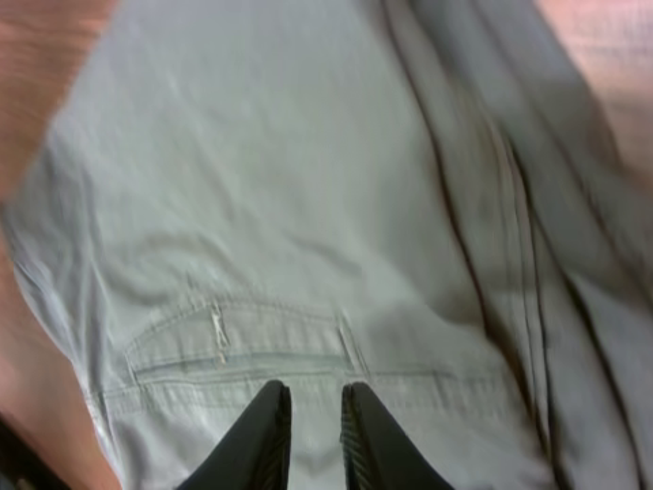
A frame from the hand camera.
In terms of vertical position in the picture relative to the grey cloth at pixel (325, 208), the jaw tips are further down.
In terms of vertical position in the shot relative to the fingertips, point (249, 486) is further down.
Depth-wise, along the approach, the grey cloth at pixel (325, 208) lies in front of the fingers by 92 millimeters.
